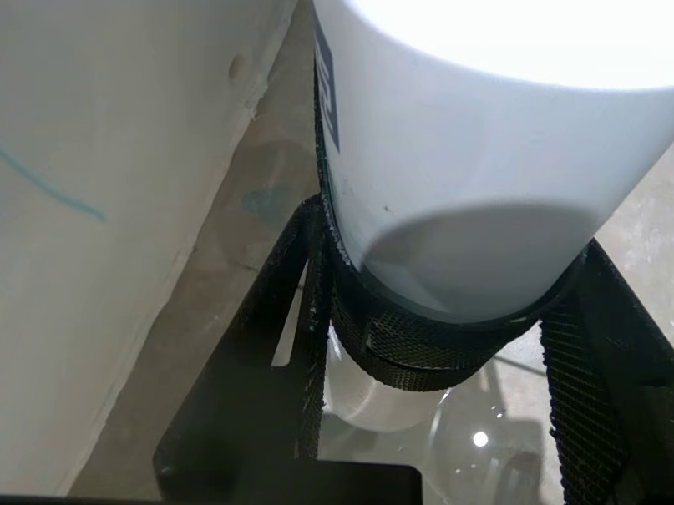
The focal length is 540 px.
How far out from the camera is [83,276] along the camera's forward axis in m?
0.227

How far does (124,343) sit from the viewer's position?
272 mm

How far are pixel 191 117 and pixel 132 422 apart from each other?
149mm

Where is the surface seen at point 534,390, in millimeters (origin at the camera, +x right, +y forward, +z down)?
(96, 255, 67)

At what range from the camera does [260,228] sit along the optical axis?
11.47 inches

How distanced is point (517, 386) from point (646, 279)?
0.089 meters

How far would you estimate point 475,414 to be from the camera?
0.836 feet

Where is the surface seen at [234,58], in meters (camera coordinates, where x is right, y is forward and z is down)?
(-0.053, 0.281, -0.102)

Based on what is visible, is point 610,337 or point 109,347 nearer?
point 610,337

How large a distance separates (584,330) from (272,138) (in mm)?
247

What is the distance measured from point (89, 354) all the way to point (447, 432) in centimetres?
16.7

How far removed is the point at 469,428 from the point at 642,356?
191mm

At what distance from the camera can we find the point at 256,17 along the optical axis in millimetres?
291

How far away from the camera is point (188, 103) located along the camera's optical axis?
0.833ft

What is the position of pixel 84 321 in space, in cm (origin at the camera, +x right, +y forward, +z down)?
(-10.8, 23.9, 2.9)

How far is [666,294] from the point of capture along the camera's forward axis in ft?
0.858

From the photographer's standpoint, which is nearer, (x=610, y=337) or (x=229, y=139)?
(x=610, y=337)

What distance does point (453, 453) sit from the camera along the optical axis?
0.251m

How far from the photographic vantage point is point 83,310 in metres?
0.235

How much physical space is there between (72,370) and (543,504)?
0.219m
